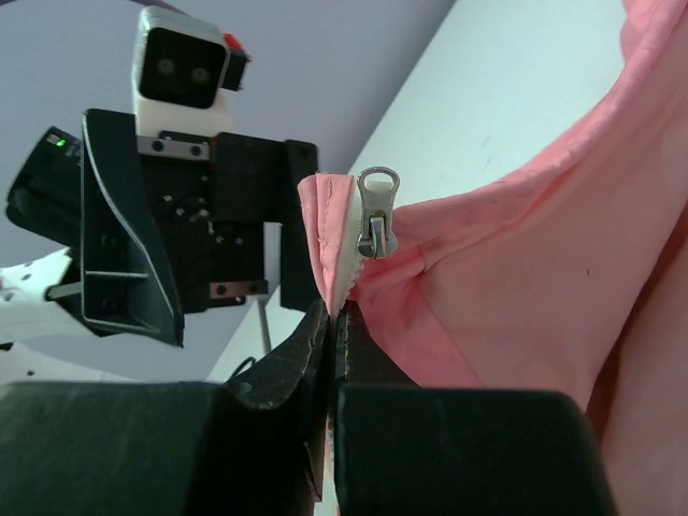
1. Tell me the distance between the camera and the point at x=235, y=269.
Roughly 23.7 cm
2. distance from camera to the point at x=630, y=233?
Roughly 21.5 cm
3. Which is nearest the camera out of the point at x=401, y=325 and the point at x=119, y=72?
The point at x=401, y=325
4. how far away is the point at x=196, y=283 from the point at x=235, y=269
Roughly 2.4 cm
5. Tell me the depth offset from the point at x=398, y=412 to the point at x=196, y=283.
Roughly 18.8 cm
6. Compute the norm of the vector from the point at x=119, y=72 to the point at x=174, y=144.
Roughly 48.3 cm
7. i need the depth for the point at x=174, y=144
Roughly 21.9 cm
